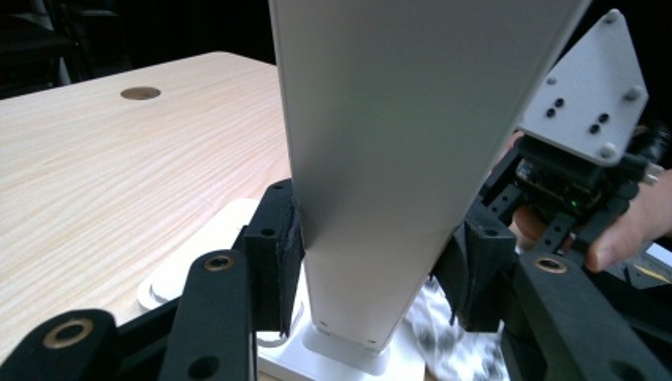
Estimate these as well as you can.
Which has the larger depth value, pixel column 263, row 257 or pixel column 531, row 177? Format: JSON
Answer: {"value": "pixel column 531, row 177"}
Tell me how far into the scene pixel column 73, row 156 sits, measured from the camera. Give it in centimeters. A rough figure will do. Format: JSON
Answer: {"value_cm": 33}
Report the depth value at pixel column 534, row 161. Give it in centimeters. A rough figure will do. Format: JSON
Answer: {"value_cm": 21}
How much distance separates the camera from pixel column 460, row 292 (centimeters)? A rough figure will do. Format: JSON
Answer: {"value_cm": 8}
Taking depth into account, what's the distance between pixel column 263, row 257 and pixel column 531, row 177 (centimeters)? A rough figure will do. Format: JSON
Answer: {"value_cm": 20}
